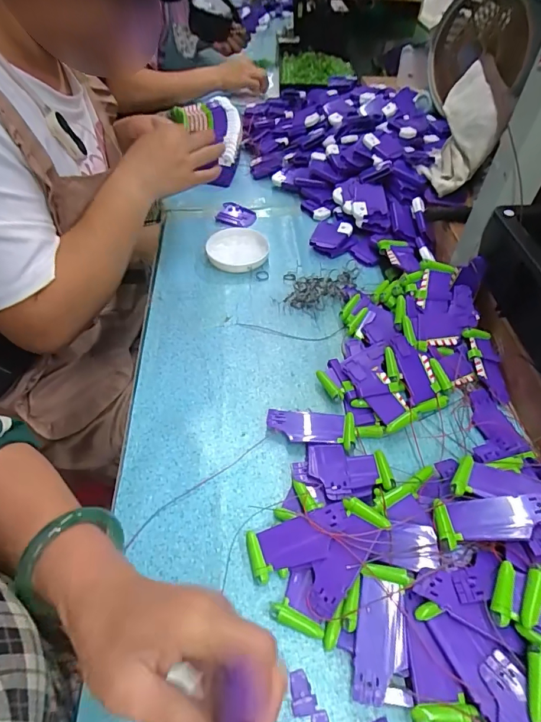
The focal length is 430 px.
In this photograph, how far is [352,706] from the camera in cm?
30.7

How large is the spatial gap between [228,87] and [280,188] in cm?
45.2

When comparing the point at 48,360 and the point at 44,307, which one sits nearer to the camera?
the point at 44,307

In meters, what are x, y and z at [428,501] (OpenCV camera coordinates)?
(0.140, 0.125, 0.379)

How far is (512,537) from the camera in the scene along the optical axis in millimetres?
327

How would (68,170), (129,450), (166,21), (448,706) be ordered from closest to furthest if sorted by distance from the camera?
(448,706), (129,450), (68,170), (166,21)

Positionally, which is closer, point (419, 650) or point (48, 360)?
point (419, 650)

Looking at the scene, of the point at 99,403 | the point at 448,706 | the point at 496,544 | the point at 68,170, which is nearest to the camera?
the point at 448,706

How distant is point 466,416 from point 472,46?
2.321 ft

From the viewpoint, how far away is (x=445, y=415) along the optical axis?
46.2cm

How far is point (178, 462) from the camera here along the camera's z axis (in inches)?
16.65

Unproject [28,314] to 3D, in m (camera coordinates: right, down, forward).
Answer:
(-0.278, -0.054, 0.490)

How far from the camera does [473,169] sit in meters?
0.63

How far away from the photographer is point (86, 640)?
222 millimetres

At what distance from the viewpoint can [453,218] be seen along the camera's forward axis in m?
0.60

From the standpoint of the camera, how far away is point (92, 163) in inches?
24.12

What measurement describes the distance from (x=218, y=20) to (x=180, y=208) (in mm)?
297

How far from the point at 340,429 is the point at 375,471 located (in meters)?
0.05

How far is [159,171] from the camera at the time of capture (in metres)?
0.57

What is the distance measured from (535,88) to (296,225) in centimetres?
36.6

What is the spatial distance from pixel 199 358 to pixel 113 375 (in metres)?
0.26

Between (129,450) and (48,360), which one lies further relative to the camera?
(48,360)

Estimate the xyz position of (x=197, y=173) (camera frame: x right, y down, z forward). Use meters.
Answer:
(-0.096, -0.247, 0.564)
